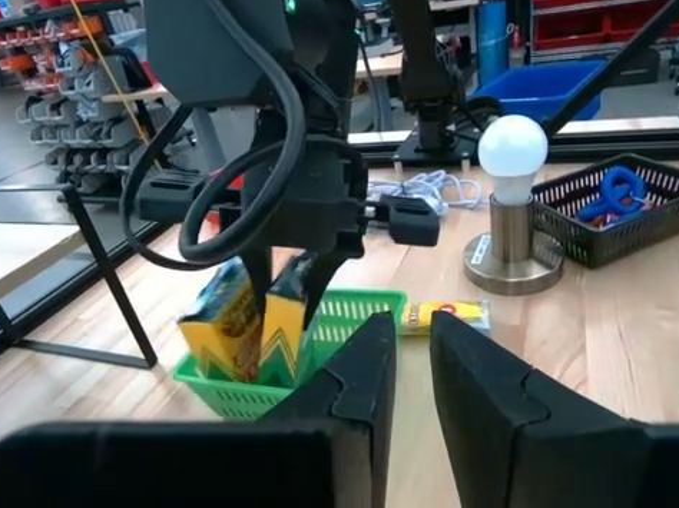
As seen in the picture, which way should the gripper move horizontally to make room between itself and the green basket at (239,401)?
Right
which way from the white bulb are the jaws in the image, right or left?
Left
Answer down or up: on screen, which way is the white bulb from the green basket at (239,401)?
Up
